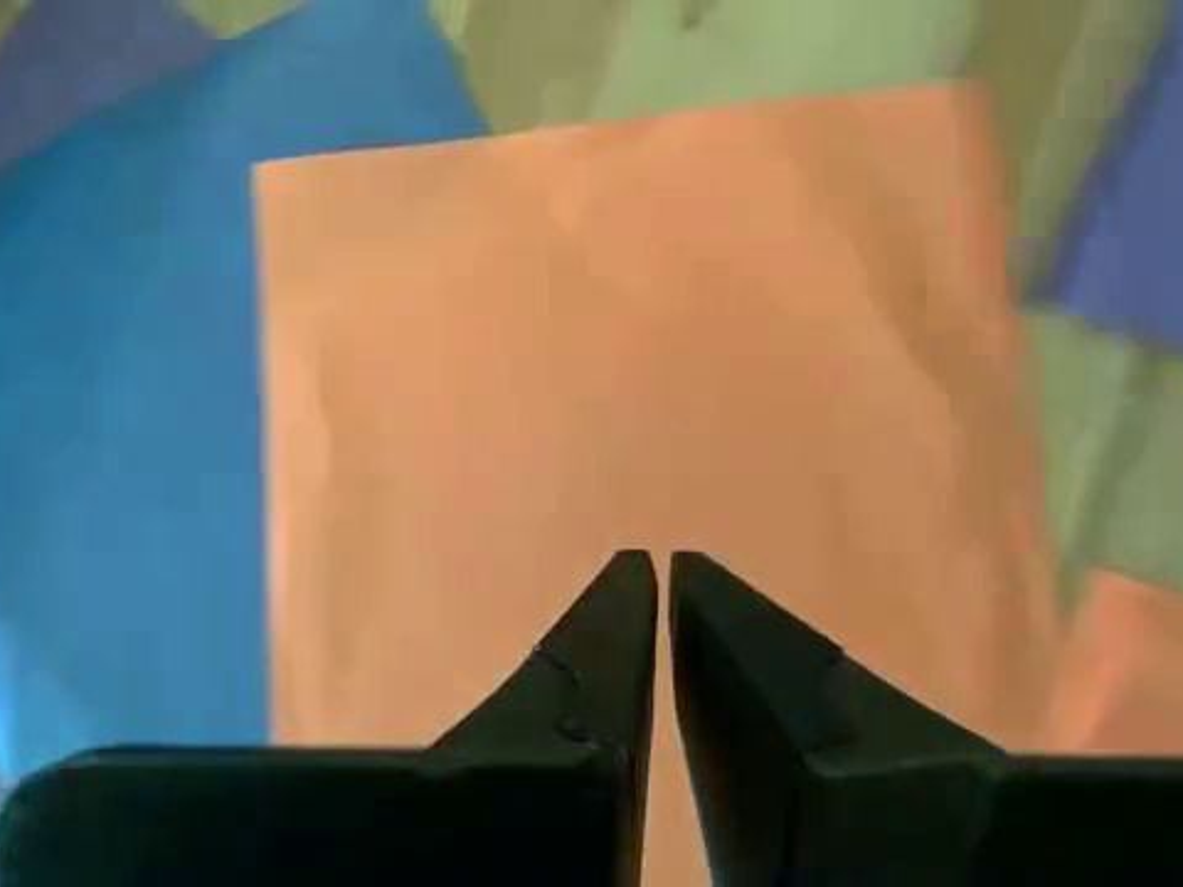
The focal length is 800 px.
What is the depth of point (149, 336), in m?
0.266
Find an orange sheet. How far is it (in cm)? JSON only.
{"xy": [639, 331], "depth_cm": 24.6}
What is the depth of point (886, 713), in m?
0.064
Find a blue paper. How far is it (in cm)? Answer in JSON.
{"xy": [55, 296], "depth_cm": 27.2}
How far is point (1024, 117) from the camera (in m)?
0.238
